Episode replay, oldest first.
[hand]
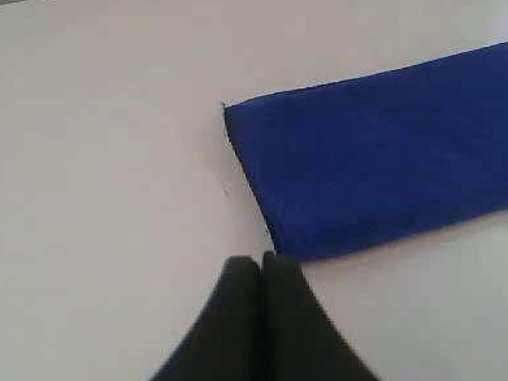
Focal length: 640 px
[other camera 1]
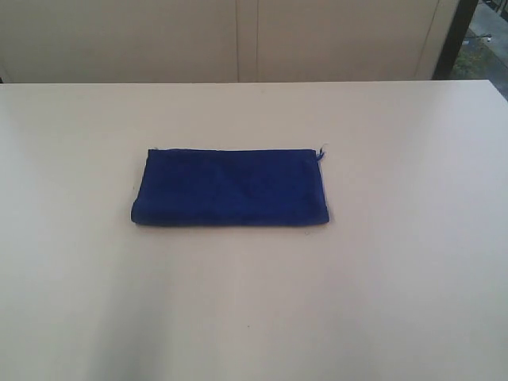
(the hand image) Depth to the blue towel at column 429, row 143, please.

507 millimetres.

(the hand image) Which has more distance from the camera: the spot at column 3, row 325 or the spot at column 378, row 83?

The spot at column 378, row 83.

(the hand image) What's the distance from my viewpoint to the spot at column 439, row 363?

395 millimetres.

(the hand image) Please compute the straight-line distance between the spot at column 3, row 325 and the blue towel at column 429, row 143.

335 millimetres.

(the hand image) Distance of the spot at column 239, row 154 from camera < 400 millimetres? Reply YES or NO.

NO.

